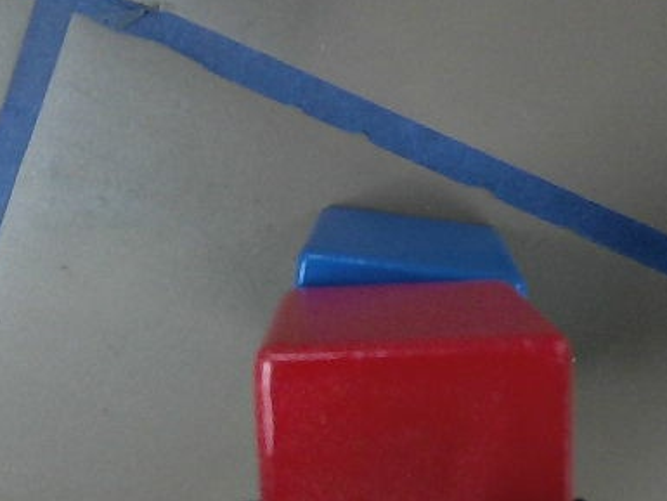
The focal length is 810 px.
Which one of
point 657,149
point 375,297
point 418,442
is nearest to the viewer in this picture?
point 418,442

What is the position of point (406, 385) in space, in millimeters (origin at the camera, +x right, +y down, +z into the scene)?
(11, 21, 126)

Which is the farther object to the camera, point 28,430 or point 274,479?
point 28,430

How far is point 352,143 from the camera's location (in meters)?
0.214

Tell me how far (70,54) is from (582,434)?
0.176 meters

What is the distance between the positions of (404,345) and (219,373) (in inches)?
4.64

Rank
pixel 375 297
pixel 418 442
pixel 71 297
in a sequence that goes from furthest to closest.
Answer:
pixel 71 297 → pixel 375 297 → pixel 418 442

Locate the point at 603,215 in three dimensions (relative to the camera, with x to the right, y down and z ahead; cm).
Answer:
(7.2, -0.9, 21.3)

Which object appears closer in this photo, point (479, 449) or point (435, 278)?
point (479, 449)

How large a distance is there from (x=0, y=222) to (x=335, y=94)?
3.97 inches

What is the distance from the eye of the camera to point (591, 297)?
8.64 inches

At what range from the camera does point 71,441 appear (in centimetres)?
24.4

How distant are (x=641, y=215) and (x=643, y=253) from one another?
0.011 metres

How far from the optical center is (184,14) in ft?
0.685

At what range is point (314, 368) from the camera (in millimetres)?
126

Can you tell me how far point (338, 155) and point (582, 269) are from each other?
7.3 cm

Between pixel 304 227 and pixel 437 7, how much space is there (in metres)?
0.067

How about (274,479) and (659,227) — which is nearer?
(274,479)

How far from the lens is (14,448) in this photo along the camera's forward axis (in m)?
0.247

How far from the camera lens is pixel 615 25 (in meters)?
0.201

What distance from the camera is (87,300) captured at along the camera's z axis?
9.13 inches

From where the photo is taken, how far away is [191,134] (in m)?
0.217

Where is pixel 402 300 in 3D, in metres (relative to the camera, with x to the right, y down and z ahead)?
(0.013, 0.010, 0.156)
